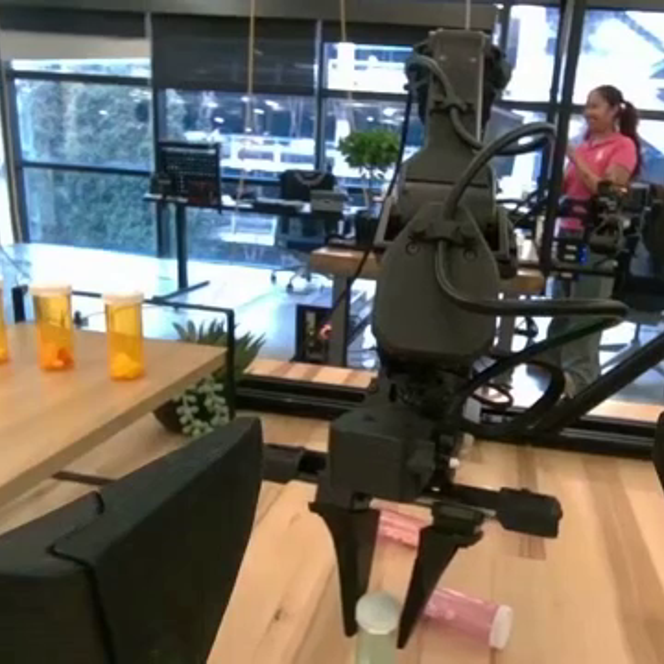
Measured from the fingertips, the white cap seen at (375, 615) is 26.4 centimetres away.
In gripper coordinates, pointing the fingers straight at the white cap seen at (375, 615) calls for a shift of 2.7 centimetres to the left and 20.5 centimetres down.
